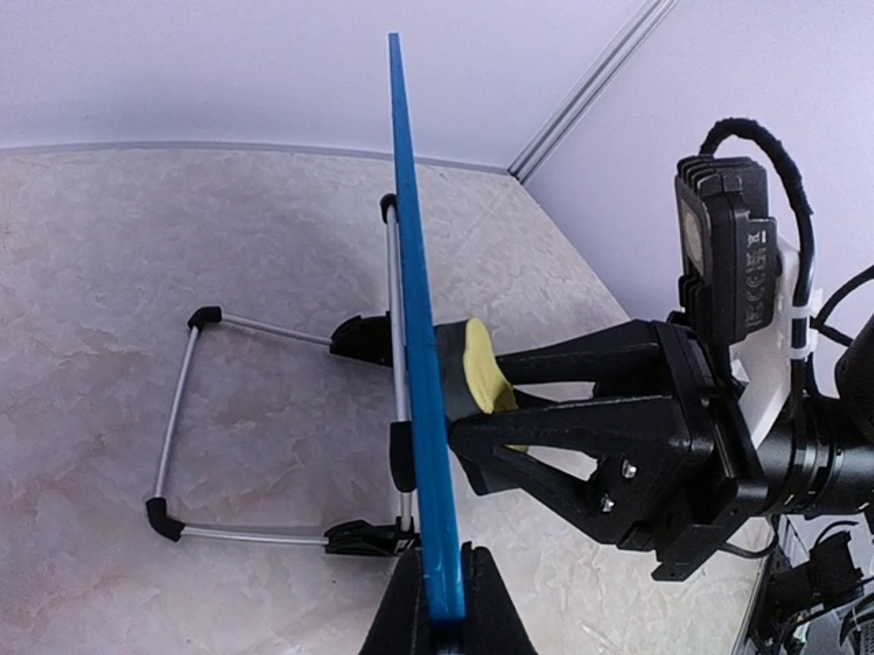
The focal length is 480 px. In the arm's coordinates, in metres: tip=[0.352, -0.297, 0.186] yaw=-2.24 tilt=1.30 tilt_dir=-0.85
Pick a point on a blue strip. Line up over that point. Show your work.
Blue strip: pixel (441, 553)
Spot straight below the gripper: (259, 639)
Error right in the picture ≈ -0.016 m, ignoring height (the point only appears right of the landing spot because of the viewpoint)
Error up in the picture ≈ -0.006 m, ignoring height (the point only appears above the landing spot because of the viewpoint)
Picture right, in the arm's axes = (cos(yaw), sin(yaw)) = (cos(-2.24), sin(-2.24)) = (-0.620, -0.784)
Picture up, in the arm's axes = (-sin(yaw), cos(yaw)) = (0.784, -0.620)
Move = error right · picture right + error up · picture up = -0.016 · (-0.620, -0.784) + (-0.006) · (0.784, -0.620) = (0.005, 0.016) m
Target = tip + move = (0.352, -0.297) + (0.005, 0.016) = (0.357, -0.281) m
Length of the move = √(0.005² + 0.016²) = 0.017 m
Lined up before moving (within 0.02 m)? 0.017 < 0.02, so yes
